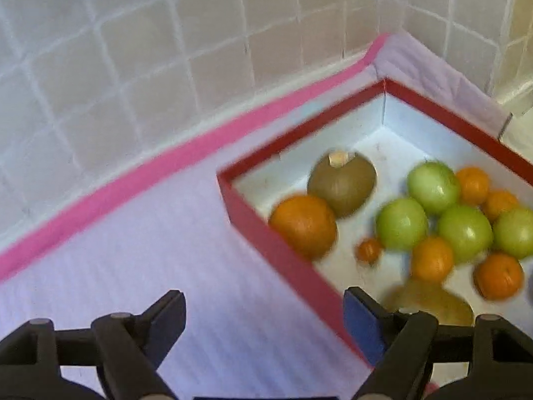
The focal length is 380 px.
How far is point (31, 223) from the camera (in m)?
0.361
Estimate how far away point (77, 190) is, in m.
0.379
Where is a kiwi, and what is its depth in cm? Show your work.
Position in the image: (342, 177)
Edges: (319, 160), (366, 200)
Size in the image = sqrt((366 - 319)^2 + (200 - 160)^2) = 62 px
Actual size: about 5.5 cm
Depth = focal length * actual size / size in the image = 380 * 5.5 / 62 = 33.7 cm
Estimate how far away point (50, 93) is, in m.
0.300
